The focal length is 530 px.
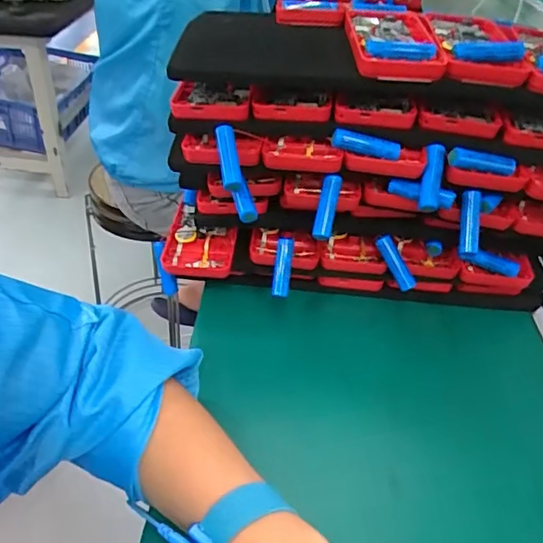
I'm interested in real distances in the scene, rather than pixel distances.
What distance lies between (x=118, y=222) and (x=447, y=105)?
79.1cm

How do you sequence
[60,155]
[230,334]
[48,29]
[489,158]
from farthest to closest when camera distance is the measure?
[60,155] → [48,29] → [230,334] → [489,158]

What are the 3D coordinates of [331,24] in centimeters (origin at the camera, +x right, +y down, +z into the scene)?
(5.5, -22.9, 48.7)

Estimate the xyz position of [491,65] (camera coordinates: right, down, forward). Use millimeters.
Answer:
(162, -152, 390)

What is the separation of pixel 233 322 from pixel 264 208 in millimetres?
104

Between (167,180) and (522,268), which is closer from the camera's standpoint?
(522,268)

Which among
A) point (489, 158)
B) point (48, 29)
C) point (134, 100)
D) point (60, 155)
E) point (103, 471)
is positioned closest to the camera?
point (103, 471)

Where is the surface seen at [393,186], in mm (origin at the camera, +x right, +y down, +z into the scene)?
(96, -67, 418)

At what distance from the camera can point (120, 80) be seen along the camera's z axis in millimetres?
859

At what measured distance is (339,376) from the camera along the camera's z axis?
0.466 metres

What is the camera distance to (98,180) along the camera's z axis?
116.6cm

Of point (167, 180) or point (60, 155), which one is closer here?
point (167, 180)

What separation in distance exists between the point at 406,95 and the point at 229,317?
234 millimetres

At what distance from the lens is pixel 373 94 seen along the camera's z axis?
40.8 cm

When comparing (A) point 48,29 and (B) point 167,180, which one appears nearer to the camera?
(B) point 167,180

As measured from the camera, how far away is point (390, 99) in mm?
413

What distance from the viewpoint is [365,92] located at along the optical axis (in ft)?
1.331

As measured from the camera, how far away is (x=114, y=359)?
327mm

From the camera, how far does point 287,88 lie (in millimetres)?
404

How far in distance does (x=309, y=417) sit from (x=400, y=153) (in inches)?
9.08

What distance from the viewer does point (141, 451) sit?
1.000 feet

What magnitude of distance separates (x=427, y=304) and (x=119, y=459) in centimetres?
31.3

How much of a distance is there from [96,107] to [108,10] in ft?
0.531
